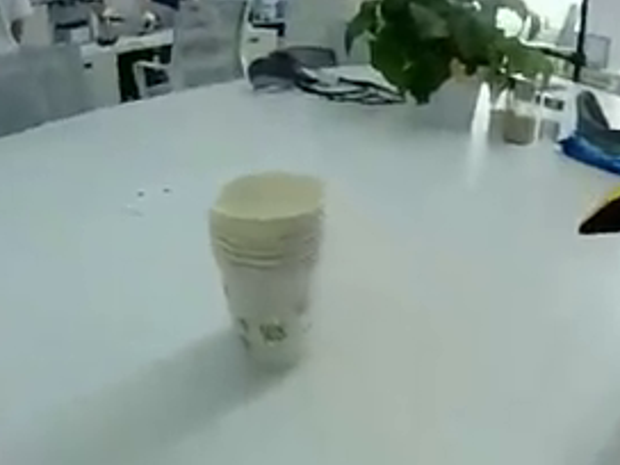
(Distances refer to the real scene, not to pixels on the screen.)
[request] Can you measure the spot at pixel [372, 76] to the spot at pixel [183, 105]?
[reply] 59.8 cm
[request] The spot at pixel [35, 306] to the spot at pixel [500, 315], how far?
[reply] 40.6 cm
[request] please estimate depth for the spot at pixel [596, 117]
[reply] 78.0 cm
